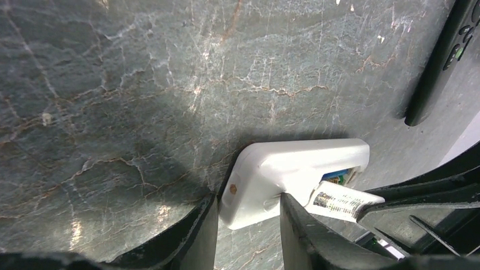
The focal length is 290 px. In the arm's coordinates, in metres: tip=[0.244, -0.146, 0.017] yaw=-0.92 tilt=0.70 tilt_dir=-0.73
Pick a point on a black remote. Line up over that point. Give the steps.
Black remote: pixel (466, 15)
Spot straight below the gripper: (247, 197)
Gap right in the picture: about 0.206 m
Gap up in the picture: about 0.049 m
Picture right, in the arm's axes = (cos(yaw), sin(yaw)) = (cos(-0.92), sin(-0.92)) = (0.606, -0.796)
Picture up, in the arm's axes = (-sin(yaw), cos(yaw)) = (0.796, 0.606)
Move = gap right * picture right + gap up * picture up = 0.206 * (0.606, -0.796) + 0.049 * (0.796, 0.606) = (0.164, -0.134) m
Target = tip + move = (0.244, -0.146) + (0.164, -0.134) = (0.408, -0.280) m
Distance to move = sqrt(0.164^2 + (-0.134)^2) = 0.212 m
Lined up already (within 0.02 m)? 0.212 >= 0.02, so no
